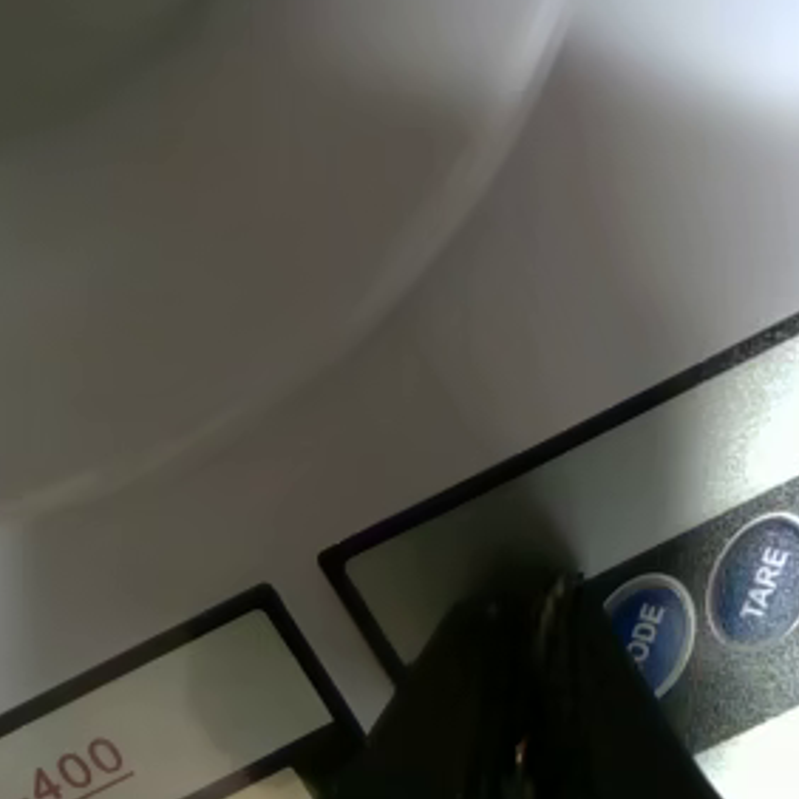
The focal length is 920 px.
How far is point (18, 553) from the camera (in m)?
0.092
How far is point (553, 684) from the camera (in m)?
0.087
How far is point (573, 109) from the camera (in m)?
0.089
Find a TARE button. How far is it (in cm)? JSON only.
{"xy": [763, 573], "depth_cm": 9.6}
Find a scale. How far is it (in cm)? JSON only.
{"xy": [681, 395], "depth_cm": 9.3}
